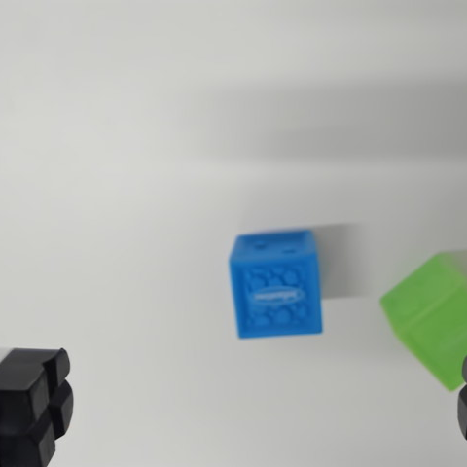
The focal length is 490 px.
The estimated width of the blue cube at <273, 267> is 0.052 m.
Seen from the camera, the green cube at <438, 313> lies at a depth of 0.302 m.
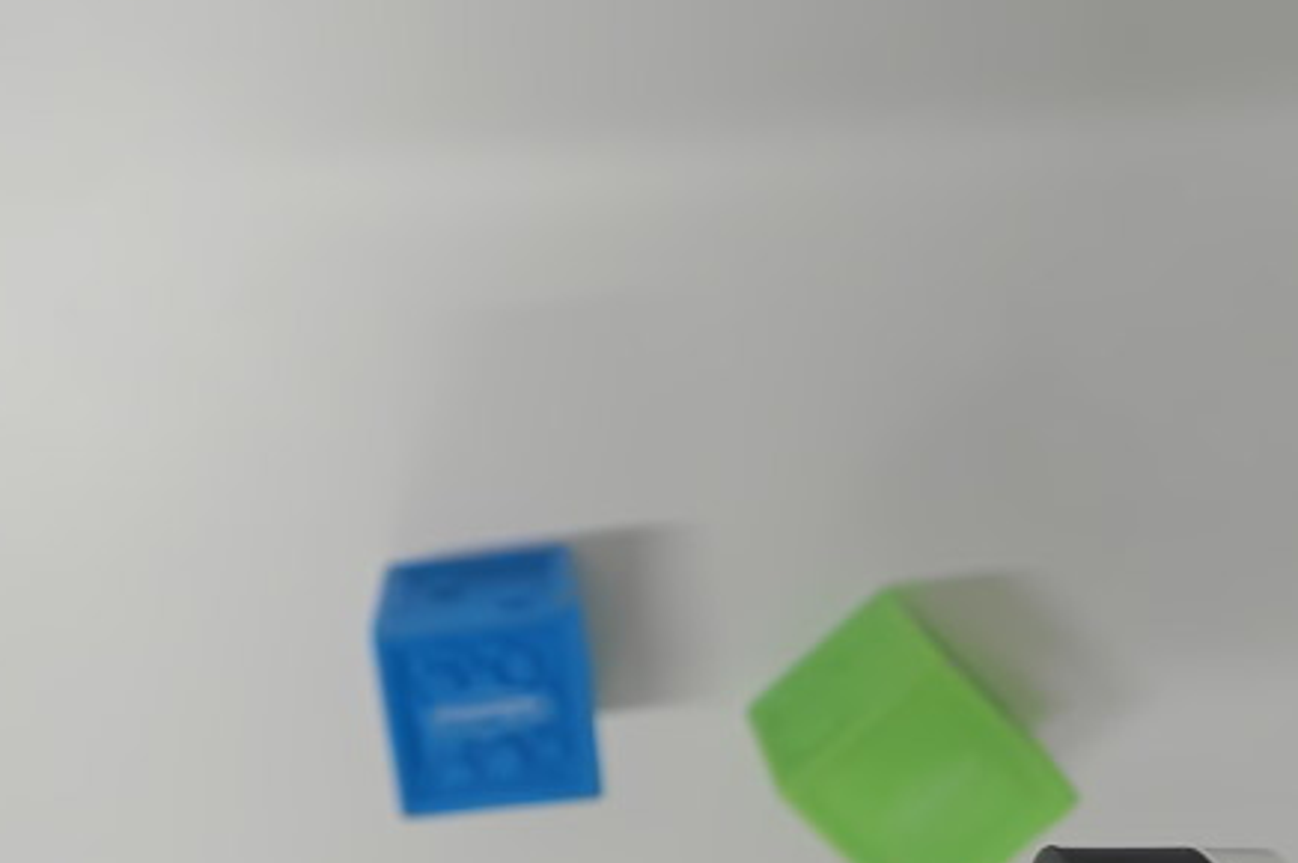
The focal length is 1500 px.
Seen from the camera, the green cube at <894, 757> lies at a depth of 0.383 m.
